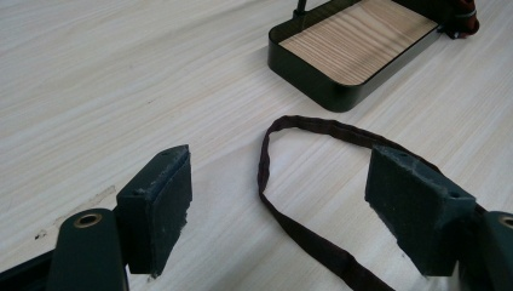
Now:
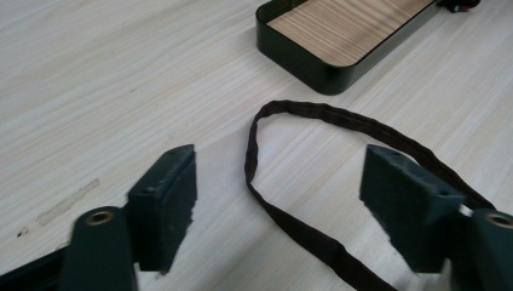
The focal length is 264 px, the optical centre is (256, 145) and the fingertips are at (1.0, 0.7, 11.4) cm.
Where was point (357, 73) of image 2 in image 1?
[364, 92]
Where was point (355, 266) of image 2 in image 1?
[365, 276]
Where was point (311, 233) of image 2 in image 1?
[321, 243]
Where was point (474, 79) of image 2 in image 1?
[475, 101]
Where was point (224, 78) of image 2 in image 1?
[237, 93]
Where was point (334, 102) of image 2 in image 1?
[342, 119]
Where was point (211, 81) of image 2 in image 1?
[224, 96]
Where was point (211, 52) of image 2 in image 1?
[224, 68]
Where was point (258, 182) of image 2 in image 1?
[270, 193]
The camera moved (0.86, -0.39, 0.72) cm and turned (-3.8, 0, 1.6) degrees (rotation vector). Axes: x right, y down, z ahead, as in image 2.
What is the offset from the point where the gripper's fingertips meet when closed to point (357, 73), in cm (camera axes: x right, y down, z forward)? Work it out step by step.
In image 1: (364, 92)
Lens distortion: small
With the camera's turn undone = (364, 92) rotated by (3.8, 0, -1.6) degrees = (364, 70)
Parallax in x = 364 - 357 = 7 px, too small to triangulate
Estimated depth ≈ 20.4 cm
Right of the camera = (x - centre x) × depth / focal length = (357 - 256) × 20.4 / 264 = 7.8 cm
Down from the camera = (y - centre y) × depth / focal length = (73 - 145) × 20.4 / 264 = -5.6 cm
Offset = (right, down, depth) - fingertips = (7.8, -5.6, 20.4) - (1.0, 0.7, 11.4) = (6.8, -6.3, 9.0) cm
Is that point where the fingertips would close? no
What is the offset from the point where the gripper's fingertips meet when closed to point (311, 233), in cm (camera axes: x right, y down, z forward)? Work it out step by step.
In image 1: (321, 243)
Lens distortion: small, but the point shifts too little to triangulate reliably
Estimated depth ≈ 15.2 cm
Right of the camera = (x - centre x) × depth / focal length = (311 - 256) × 15.2 / 264 = 3.2 cm
Down from the camera = (y - centre y) × depth / focal length = (233 - 145) × 15.2 / 264 = 5.1 cm
Offset = (right, down, depth) - fingertips = (3.2, 5.1, 15.2) - (1.0, 0.7, 11.4) = (2.2, 4.4, 3.8) cm
Is that point where the fingertips would close? no
